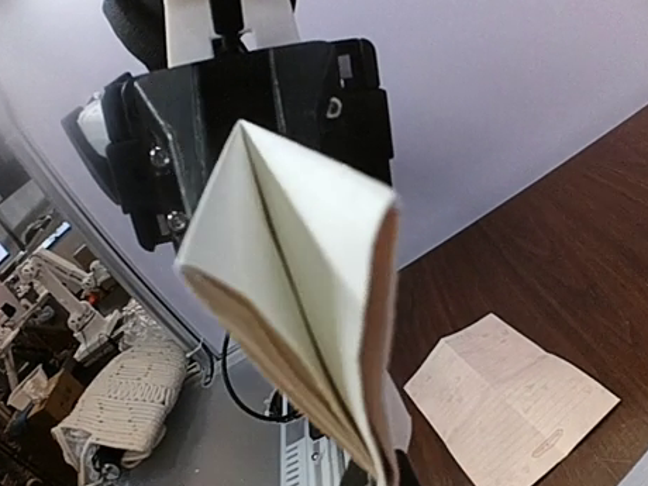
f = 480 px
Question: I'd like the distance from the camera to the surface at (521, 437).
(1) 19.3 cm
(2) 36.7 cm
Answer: 2

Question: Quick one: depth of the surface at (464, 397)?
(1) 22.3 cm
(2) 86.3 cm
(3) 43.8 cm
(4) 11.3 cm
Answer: 3

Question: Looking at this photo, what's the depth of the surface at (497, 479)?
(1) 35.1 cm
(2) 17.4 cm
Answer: 1

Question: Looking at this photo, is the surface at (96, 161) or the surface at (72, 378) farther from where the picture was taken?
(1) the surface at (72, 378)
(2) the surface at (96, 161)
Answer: 1

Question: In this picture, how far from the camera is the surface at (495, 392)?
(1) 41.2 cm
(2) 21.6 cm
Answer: 1

